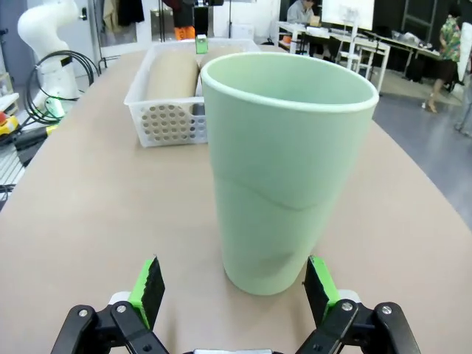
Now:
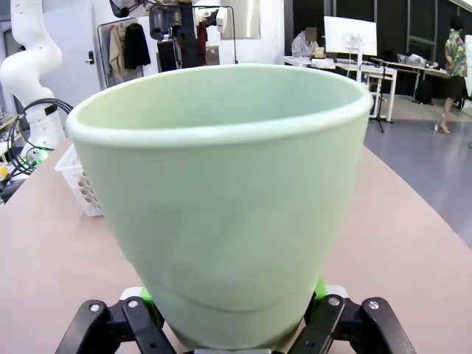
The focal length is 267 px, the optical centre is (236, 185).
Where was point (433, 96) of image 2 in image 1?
[423, 75]
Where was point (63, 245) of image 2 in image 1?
[123, 170]
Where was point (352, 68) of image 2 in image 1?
[345, 39]
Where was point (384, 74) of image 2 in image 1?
[377, 48]
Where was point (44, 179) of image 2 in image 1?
[81, 121]
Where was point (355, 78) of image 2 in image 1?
[348, 49]
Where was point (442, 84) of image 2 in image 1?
[434, 65]
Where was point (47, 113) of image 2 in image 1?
[63, 65]
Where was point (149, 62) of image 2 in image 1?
[142, 19]
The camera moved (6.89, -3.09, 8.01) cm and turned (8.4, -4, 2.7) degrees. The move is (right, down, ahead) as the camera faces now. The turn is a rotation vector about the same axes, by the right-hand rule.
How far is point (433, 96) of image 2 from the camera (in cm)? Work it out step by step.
In image 1: (423, 75)
Lens distortion: too large to triangulate
Estimated depth ≈ 391.1 cm
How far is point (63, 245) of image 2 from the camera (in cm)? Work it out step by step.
In image 1: (123, 170)
Lens distortion: too large to triangulate
Estimated depth ≈ 24.1 cm
